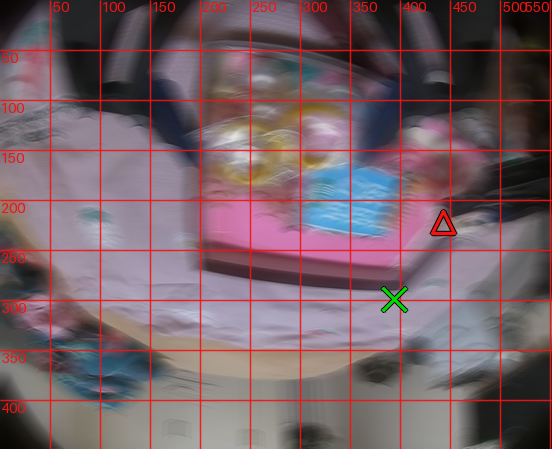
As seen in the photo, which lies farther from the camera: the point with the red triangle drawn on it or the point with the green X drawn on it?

the point with the green X drawn on it

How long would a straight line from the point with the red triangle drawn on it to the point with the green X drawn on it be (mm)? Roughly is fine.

about 254 mm

